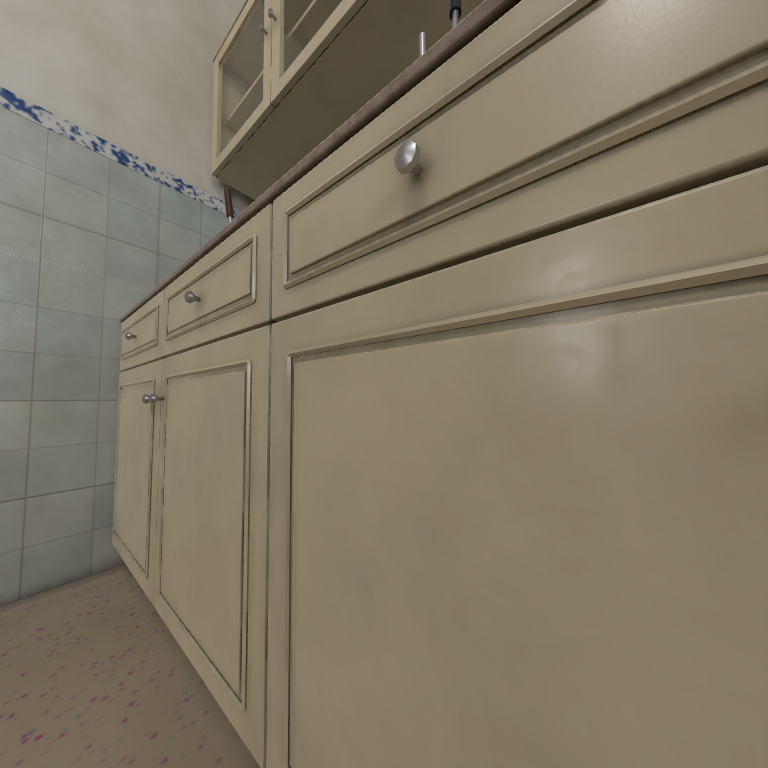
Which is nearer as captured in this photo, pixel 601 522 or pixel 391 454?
pixel 601 522

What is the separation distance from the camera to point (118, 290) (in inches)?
41.78

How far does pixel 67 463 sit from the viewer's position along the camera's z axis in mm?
942

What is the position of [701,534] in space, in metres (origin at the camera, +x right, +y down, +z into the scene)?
(0.157, 0.074, 0.140)

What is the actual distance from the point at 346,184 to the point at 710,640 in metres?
0.431

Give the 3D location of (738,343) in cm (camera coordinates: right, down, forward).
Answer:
(16.9, -1.9, 13.5)

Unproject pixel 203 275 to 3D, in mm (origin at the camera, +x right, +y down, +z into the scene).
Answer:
(-355, -213, 558)

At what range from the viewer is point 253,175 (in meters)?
1.296

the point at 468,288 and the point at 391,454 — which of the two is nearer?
the point at 468,288

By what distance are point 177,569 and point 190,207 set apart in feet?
4.658

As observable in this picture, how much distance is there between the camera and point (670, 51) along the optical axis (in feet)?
0.506

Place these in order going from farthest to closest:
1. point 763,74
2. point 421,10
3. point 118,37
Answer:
point 118,37 > point 421,10 > point 763,74

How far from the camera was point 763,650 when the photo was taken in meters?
0.127

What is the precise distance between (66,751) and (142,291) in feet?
4.082

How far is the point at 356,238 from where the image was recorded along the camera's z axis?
29.7 centimetres

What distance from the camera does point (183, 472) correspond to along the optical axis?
578 millimetres

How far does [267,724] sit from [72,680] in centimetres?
59.4

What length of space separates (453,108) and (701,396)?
0.270m

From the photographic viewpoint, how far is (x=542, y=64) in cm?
19.3

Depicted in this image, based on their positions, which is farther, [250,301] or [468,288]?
[250,301]

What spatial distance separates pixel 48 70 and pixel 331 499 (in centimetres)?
171.4

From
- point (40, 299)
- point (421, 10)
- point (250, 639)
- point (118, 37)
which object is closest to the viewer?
point (250, 639)

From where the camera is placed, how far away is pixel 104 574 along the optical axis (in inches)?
38.48
